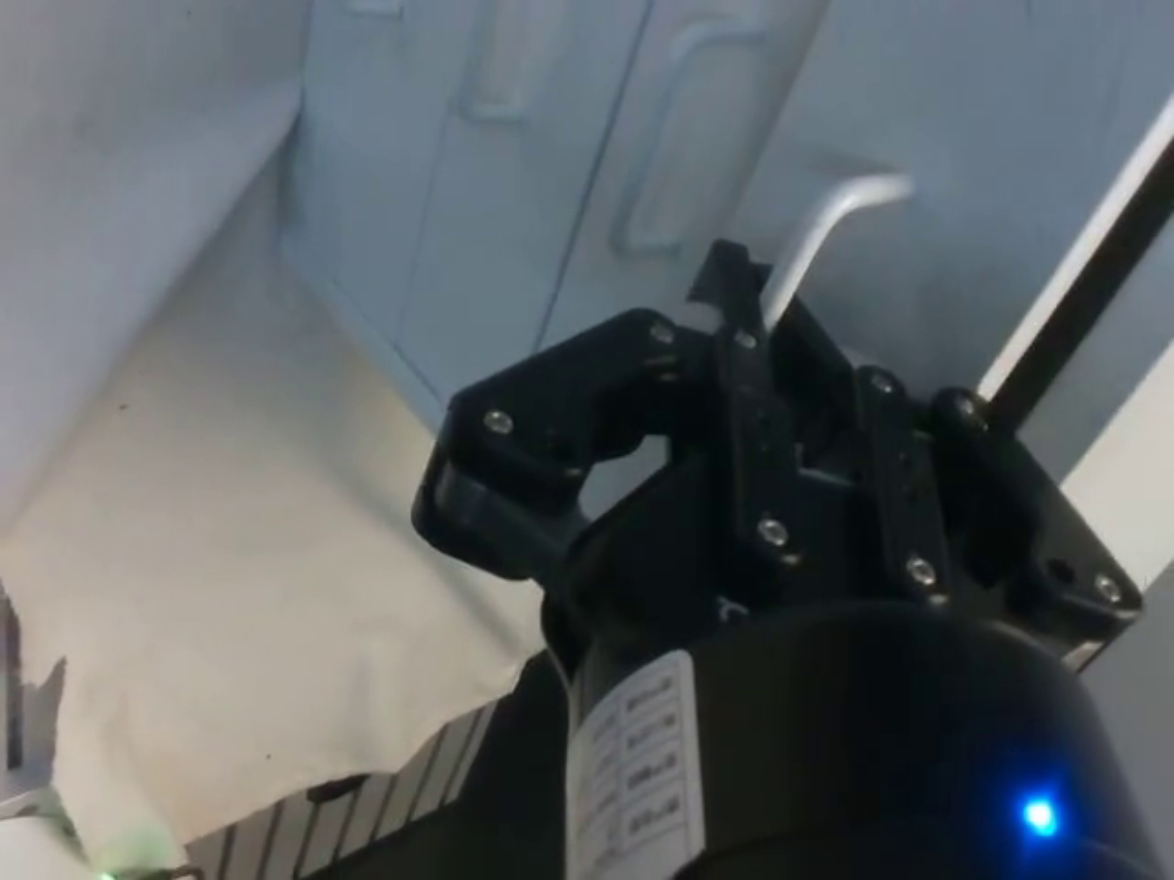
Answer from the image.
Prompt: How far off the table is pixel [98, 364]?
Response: 0.019 m

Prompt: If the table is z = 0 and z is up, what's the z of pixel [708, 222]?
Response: 0.216 m

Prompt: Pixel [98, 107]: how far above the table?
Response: 0.000 m

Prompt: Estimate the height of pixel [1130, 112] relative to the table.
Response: 0.307 m

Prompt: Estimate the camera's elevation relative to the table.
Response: 0.392 m

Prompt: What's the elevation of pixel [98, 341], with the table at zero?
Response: 0.017 m

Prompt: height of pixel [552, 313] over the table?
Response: 0.170 m

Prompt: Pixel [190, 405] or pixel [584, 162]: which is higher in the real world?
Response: pixel [584, 162]

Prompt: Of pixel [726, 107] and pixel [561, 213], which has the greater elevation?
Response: pixel [726, 107]

